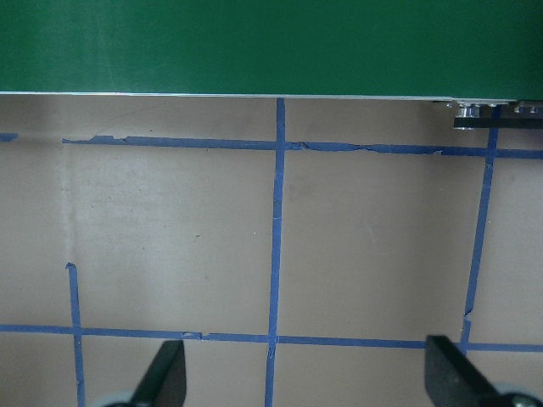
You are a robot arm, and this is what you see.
I want to know how far the surface at (170, 273) is from the camera. Report lengths in centimetres.

48.1 cm

How far into the scene is the surface at (245, 35), counting from the camera in centimetres?

36.2 cm

In this picture, how far from the camera is the surface at (270, 360) in centimetres?

50.0 cm

Which one's nearer, the surface at (114, 146) or the surface at (249, 76)?

The surface at (249, 76)

Range to the surface at (143, 278) in centimetres?

48.3 cm

I'm wondering how far the surface at (270, 360) is from the surface at (531, 271). Report lengths in centimetres.

33.6 cm

Depth estimate for the surface at (531, 271), please. Report lengths in centimetres.

47.1 cm

